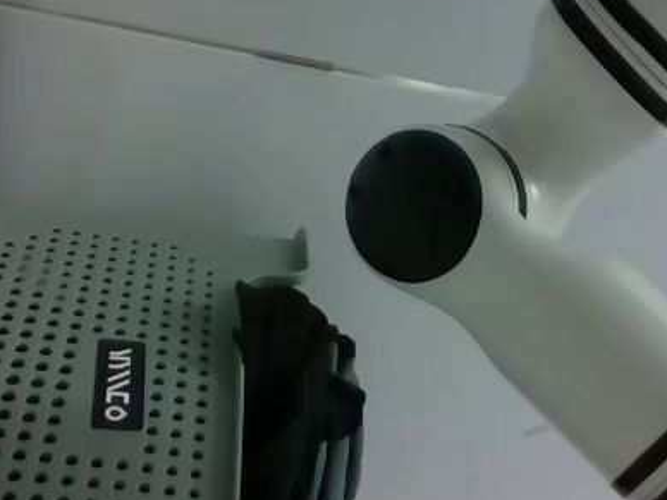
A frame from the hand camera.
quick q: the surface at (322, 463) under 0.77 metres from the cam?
Yep.
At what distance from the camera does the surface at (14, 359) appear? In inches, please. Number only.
17.9
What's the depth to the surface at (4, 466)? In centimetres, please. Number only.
41.1
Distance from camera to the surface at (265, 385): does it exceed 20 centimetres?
Yep.
